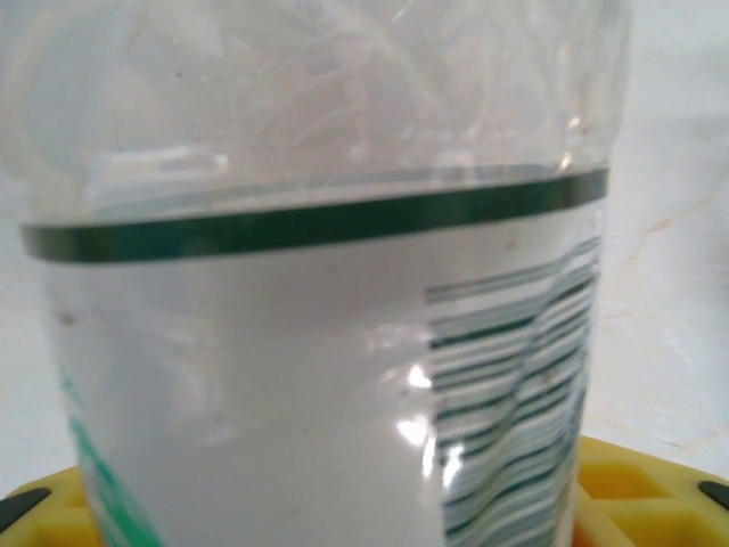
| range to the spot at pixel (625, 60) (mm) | 146 |
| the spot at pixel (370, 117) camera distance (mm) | 150 |
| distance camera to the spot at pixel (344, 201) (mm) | 148 |
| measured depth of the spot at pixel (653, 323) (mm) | 147 |
